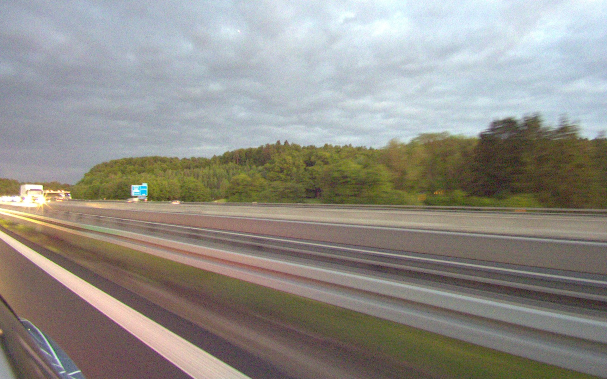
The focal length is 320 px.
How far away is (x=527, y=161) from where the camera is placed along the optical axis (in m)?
59.9

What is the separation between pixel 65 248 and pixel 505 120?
79.9 meters

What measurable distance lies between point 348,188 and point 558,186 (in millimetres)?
37372

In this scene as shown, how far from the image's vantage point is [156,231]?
11.7 meters

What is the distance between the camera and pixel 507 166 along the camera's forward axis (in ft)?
212

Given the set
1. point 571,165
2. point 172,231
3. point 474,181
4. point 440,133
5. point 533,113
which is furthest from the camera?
point 440,133

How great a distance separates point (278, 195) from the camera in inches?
3046

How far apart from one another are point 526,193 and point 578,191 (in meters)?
7.40

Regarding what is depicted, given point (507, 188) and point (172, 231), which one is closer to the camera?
point (172, 231)

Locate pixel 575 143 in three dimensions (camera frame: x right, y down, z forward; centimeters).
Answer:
(5075, -796, 5782)

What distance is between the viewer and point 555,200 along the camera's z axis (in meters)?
57.9

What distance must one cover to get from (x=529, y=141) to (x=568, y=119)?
23.5 feet

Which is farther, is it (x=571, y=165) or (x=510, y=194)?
(x=510, y=194)

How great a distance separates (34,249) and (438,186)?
82.7 meters

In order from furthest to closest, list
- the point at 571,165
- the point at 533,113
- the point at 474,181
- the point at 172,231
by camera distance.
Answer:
1. the point at 474,181
2. the point at 533,113
3. the point at 571,165
4. the point at 172,231

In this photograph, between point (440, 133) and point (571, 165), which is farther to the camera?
point (440, 133)

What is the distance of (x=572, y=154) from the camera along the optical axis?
5755cm

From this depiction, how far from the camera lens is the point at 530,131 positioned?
61.4 metres

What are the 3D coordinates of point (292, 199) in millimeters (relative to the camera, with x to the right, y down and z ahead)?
(-1398, 2612, 74397)

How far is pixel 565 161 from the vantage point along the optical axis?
57.9 meters

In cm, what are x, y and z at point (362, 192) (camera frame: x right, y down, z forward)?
(1288, 88, 6407)

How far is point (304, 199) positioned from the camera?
253 ft

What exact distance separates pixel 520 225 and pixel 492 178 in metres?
62.4
